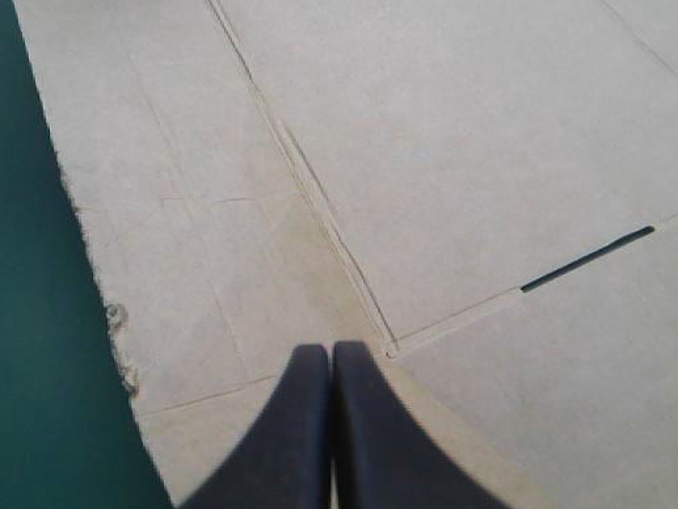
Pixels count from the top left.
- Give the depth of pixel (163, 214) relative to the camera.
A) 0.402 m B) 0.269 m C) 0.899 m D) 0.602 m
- B
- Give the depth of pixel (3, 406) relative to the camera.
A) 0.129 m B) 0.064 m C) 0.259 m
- C
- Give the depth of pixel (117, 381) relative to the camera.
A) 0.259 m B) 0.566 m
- A
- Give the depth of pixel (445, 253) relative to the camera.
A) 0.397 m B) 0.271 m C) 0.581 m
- B
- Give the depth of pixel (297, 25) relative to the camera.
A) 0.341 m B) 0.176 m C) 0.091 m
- A
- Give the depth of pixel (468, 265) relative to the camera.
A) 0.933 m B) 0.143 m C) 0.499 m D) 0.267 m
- D
